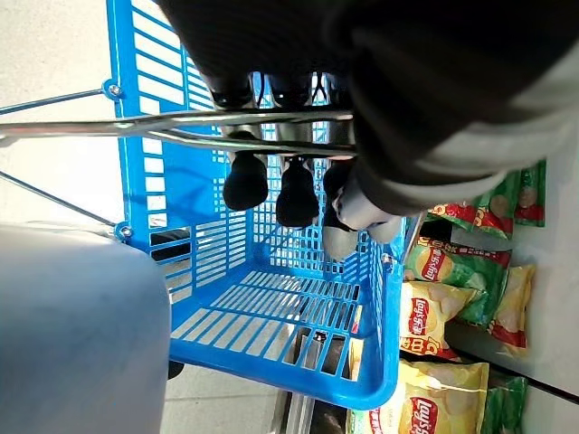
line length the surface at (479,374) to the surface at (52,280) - 64.3cm
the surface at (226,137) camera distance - 11.7cm
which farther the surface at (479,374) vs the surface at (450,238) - the surface at (450,238)
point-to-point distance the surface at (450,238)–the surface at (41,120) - 97.0cm
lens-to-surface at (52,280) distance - 11.1cm
